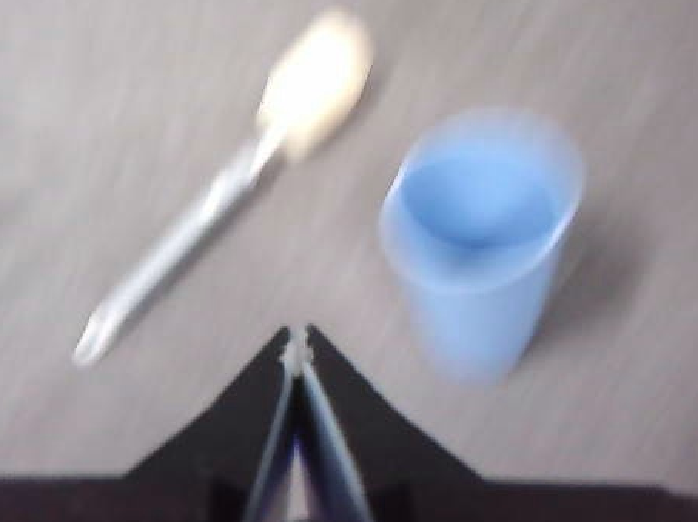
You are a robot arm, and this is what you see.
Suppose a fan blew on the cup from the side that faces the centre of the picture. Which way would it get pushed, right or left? Right.
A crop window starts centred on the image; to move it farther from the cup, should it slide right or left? Left.
